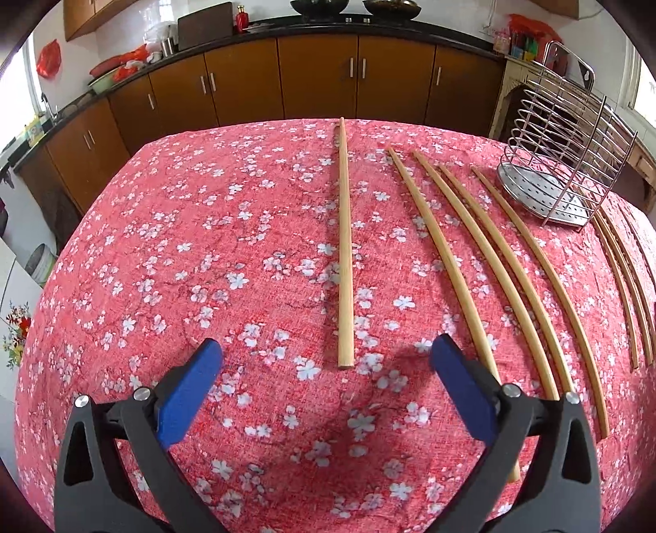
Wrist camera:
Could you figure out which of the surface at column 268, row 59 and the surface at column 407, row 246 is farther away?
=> The surface at column 268, row 59.
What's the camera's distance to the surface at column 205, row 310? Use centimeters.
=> 12.4 cm.
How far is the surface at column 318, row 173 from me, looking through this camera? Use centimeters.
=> 19.6 cm.
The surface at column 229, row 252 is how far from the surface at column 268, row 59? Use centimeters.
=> 123.4 cm.
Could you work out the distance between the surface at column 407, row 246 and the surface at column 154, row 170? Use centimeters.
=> 26.1 cm.
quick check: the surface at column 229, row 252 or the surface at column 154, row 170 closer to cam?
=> The surface at column 229, row 252.
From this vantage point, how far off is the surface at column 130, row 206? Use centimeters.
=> 18.2 cm.
